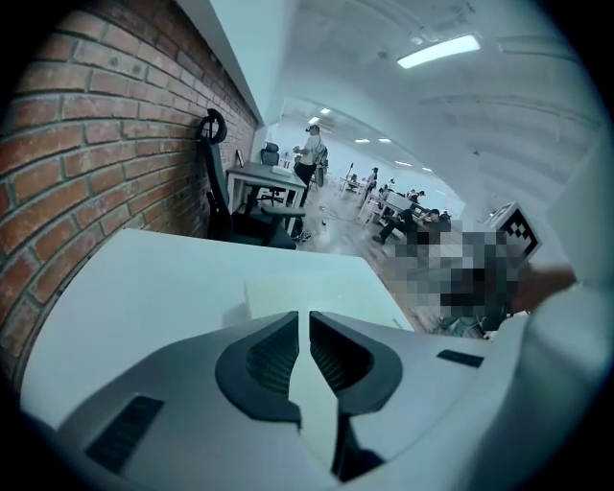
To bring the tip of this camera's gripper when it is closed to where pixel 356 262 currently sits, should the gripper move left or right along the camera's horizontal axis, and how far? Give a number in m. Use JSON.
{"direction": "right", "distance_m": 0.166}

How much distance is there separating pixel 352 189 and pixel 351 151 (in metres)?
1.305

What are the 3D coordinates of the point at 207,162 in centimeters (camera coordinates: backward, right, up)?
(-48.3, -40.1, 33.0)

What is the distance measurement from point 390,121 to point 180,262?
12.449 feet

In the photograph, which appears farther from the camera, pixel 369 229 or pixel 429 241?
pixel 369 229

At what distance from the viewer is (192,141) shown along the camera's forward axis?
524 mm

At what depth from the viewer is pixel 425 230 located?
2.277 m

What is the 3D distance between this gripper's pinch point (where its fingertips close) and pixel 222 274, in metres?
0.260

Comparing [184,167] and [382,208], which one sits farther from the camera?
[382,208]

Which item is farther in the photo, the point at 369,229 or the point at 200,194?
the point at 369,229

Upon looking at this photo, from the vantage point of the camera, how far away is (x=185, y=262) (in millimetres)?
274

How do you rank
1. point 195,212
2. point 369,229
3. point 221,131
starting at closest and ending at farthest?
1. point 221,131
2. point 195,212
3. point 369,229

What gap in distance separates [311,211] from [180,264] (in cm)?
304.2

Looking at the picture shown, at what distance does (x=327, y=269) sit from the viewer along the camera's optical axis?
1.361 ft

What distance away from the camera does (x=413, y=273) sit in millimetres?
2219

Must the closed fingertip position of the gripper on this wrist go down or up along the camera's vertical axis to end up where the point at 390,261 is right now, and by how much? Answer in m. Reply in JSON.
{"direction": "down", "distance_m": 0.270}

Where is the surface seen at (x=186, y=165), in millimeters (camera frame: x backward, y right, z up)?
(-550, -591, 387)

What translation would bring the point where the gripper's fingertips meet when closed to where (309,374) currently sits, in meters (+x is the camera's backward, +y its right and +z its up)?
(-0.068, -0.003, -0.149)

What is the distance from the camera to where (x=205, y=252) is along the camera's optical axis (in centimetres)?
31.7

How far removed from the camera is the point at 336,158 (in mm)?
4492

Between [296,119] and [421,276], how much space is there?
18.949ft

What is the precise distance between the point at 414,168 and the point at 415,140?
5.240 ft

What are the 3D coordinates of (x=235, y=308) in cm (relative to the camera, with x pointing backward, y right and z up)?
(-24.0, -13.0, -12.1)

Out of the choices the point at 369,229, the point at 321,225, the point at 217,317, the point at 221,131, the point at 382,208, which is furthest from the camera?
the point at 382,208

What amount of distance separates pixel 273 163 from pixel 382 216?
10.492ft

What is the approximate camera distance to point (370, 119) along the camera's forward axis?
221.4cm

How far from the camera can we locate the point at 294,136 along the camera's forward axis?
4.491m
